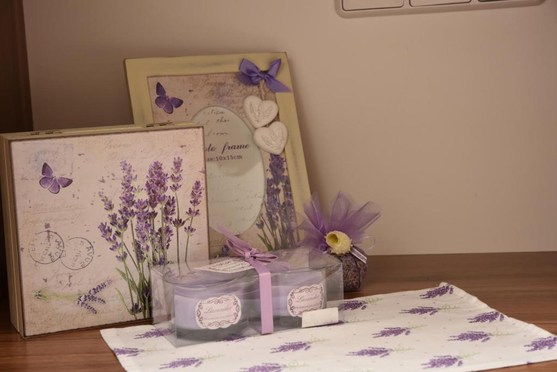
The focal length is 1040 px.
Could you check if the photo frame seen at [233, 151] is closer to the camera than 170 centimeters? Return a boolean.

True

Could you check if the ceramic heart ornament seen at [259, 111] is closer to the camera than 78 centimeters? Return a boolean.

False

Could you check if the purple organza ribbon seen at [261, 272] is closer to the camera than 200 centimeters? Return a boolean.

True

